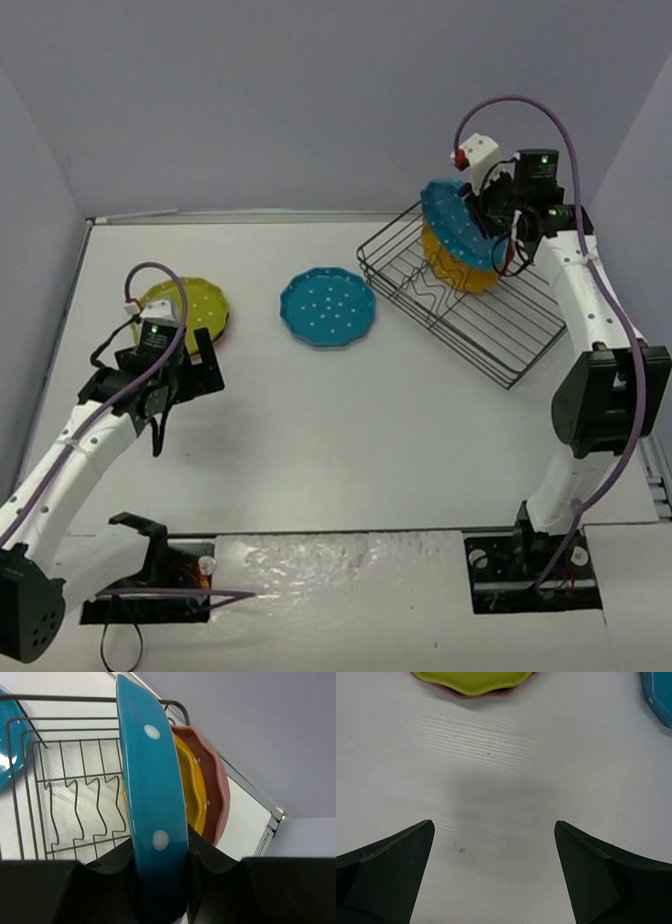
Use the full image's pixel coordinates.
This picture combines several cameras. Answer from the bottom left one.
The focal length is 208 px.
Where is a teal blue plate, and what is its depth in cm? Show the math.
Location: (150, 776)
Endpoints: (127, 801), (183, 794)
Size in the image = √((183 − 127)² + (801 − 794)²) = 56 px
Actual size ≈ 2.4 cm
Depth = focal length × actual size ÷ size in the image = 208 × 2.4 ÷ 56 = 8.9 cm
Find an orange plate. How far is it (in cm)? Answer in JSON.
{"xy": [192, 795], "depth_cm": 21.9}
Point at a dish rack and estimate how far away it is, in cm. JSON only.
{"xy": [63, 803], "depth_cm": 33.9}
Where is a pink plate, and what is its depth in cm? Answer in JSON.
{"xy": [214, 784], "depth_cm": 23.2}
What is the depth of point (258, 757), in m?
0.420
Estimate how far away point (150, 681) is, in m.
0.414
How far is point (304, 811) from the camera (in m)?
0.475
